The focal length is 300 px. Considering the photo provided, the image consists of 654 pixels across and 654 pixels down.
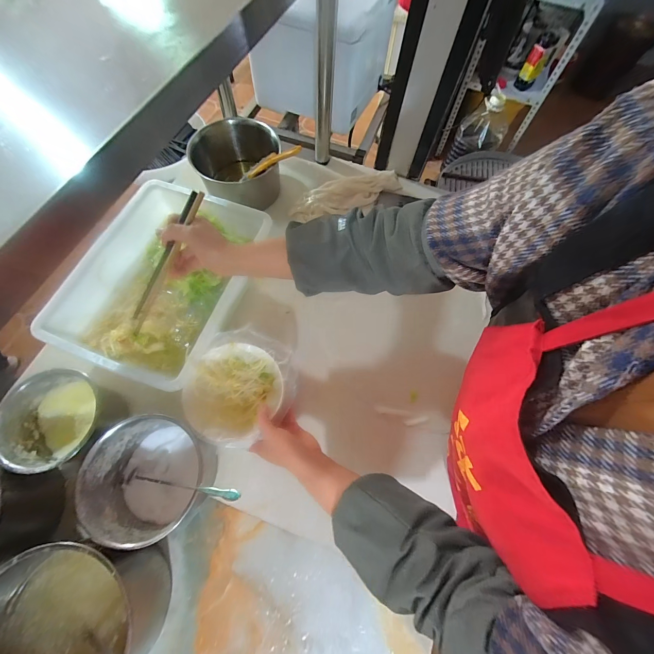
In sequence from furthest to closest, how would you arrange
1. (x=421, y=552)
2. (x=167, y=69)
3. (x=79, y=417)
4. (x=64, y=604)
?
1. (x=167, y=69)
2. (x=79, y=417)
3. (x=64, y=604)
4. (x=421, y=552)

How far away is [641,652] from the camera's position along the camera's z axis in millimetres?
136

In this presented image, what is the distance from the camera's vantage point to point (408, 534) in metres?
0.32

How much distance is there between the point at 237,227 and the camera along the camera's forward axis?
0.60 meters

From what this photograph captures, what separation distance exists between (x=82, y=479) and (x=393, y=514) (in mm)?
413

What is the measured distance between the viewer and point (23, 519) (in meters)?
0.45

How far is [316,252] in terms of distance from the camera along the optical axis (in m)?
0.39

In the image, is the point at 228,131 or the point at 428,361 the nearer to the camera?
the point at 428,361

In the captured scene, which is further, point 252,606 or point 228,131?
point 228,131

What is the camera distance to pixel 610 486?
0.17 metres

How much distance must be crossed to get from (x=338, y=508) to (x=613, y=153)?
40.3cm

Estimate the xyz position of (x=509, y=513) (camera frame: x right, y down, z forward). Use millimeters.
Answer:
(136, 139, 223)

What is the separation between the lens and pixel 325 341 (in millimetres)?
581

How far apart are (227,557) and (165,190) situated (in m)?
0.67

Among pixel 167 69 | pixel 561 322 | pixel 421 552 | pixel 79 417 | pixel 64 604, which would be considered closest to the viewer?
pixel 561 322

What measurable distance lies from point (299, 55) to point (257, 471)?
0.93 metres

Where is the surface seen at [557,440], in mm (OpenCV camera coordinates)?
(160, 78, 207)

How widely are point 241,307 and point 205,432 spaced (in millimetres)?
242

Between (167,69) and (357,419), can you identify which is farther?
(167,69)

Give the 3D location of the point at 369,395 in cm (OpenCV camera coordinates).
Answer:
(7.8, 12.6, 54.9)

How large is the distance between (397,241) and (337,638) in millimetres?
556

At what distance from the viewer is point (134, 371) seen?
1.506ft

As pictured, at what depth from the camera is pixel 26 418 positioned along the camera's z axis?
1.514 feet
